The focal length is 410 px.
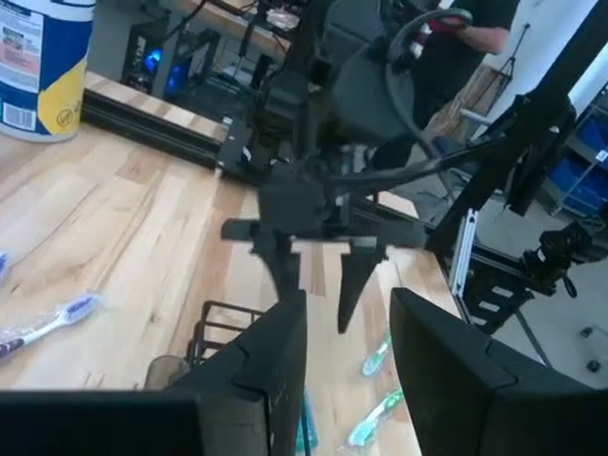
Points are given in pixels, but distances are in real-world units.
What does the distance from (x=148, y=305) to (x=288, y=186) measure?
205 millimetres

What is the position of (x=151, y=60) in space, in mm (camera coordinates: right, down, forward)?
(-830, -915, 2258)

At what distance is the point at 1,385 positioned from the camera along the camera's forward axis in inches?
11.81

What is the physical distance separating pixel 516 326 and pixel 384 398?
88.33 inches

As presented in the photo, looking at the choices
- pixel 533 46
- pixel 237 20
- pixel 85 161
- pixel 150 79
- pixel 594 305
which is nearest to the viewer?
pixel 85 161

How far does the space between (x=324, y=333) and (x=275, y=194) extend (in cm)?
23.0

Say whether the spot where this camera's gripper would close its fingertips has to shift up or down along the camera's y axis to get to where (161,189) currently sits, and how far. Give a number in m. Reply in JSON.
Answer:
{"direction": "up", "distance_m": 0.073}

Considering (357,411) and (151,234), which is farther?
(151,234)

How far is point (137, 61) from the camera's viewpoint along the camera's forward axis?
7.504 ft

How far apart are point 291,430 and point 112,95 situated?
0.773m

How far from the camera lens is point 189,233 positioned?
0.519 metres

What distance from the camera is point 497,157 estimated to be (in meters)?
0.654

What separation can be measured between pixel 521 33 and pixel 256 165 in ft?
15.932

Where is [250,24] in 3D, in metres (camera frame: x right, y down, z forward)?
(-0.222, -0.843, 1.710)

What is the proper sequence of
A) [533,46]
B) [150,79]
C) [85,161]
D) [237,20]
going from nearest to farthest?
[85,161]
[237,20]
[150,79]
[533,46]

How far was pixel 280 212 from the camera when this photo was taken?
1.014ft

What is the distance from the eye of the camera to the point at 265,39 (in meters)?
1.710

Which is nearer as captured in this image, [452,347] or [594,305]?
[452,347]

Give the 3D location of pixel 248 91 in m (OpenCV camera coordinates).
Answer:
(-0.388, -0.966, 2.931)

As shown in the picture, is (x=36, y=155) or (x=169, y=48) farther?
(x=169, y=48)

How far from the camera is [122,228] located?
0.479 metres

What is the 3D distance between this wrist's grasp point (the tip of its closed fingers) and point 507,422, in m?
0.058

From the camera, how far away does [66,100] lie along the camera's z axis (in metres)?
0.530

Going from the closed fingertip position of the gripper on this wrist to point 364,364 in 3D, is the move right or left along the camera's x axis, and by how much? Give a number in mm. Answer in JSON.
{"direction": "right", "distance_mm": 55}

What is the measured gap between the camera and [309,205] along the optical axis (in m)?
0.302

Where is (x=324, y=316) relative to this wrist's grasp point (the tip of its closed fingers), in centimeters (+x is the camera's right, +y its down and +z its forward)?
(1.3, 8.7, 39.2)

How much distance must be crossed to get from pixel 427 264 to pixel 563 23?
4.392m
